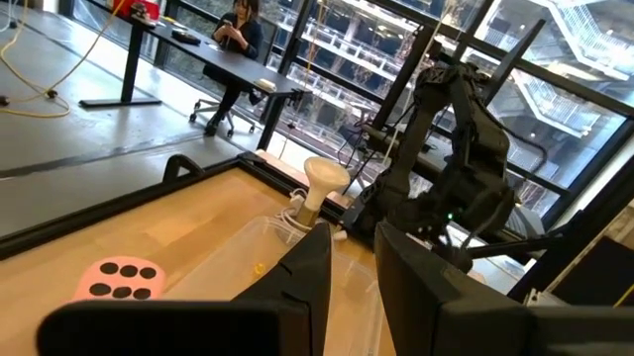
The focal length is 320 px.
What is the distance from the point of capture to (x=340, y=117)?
127.74 inches

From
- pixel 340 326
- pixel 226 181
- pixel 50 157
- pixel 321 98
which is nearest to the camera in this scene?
pixel 340 326

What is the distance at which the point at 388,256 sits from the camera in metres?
0.088

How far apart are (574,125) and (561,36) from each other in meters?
0.723

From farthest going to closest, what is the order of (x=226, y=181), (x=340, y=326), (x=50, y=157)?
(x=50, y=157)
(x=226, y=181)
(x=340, y=326)

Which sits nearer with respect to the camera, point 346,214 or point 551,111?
point 346,214

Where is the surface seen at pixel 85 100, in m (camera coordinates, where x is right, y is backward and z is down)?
(-1.949, -2.649, -0.688)

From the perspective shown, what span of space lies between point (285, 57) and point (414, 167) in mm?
2801

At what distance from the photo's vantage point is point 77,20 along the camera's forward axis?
377.7 cm

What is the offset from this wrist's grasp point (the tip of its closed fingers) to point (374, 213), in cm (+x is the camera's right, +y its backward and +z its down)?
(12.2, -65.7, 5.4)

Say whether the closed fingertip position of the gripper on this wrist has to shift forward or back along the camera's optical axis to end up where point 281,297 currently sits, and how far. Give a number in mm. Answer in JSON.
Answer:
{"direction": "back", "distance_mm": 49}

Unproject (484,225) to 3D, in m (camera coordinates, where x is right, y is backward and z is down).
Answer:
(0.241, -0.465, 0.063)

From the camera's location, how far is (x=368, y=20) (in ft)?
9.485

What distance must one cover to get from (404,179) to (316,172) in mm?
213

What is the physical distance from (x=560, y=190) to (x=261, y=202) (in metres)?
3.075

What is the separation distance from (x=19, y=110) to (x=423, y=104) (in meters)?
2.757

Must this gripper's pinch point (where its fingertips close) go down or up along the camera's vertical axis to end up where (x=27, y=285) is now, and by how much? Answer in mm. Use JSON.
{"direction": "down", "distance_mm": 95}

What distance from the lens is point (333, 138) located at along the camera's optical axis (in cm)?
334.1

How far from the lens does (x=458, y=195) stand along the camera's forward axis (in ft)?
1.660

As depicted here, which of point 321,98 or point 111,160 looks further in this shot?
point 321,98

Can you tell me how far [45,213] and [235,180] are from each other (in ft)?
4.755

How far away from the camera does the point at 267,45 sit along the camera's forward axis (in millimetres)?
3223

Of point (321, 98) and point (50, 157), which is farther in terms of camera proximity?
point (321, 98)

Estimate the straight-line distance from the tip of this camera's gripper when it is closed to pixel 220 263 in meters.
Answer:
0.264

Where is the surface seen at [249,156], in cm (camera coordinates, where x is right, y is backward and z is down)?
(-19.5, -89.2, -7.2)

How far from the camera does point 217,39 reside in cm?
272.1

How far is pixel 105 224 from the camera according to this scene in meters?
0.479
